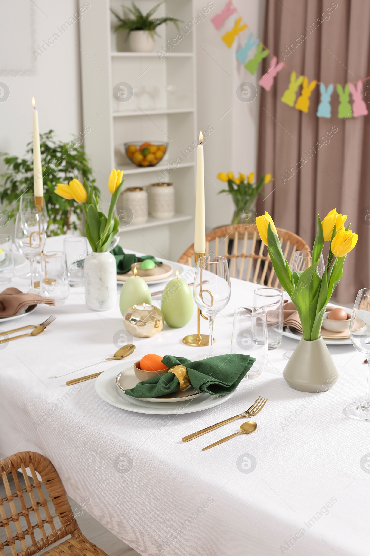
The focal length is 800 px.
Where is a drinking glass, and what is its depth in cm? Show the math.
Position in the image: (212, 291)
Endpoints: (209, 356), (213, 256)
Span in the image = √((213 - 209)² + (356 - 256)²) = 100 px
True span ≈ 21.1 cm
Depth = focal length × true span / span in the image = 800 × 21.1 / 100 = 168.8 cm
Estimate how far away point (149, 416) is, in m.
1.502
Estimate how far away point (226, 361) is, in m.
1.579
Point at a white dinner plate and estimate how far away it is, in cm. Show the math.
Position in the image: (149, 406)
Endpoints: (95, 386), (229, 399)
Span in the image = √((229 - 95)² + (399 - 386)²) = 135 px
True span ≈ 25.6 cm
Depth = focal length × true span / span in the image = 800 × 25.6 / 135 = 151.7 cm
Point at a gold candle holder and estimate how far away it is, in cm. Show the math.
Position in the image: (198, 336)
Endpoints: (197, 346), (200, 253)
Span in the image = √((200 - 197)² + (346 - 253)²) = 93 px
True span ≈ 21.3 cm
Depth = focal length × true span / span in the image = 800 × 21.3 / 93 = 183.2 cm
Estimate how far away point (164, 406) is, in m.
1.508
